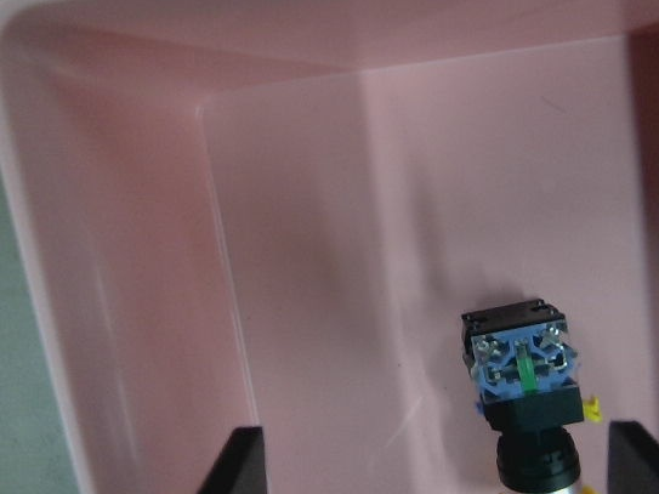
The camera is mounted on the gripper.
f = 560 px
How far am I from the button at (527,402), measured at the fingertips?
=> Approximately 1.8 inches.
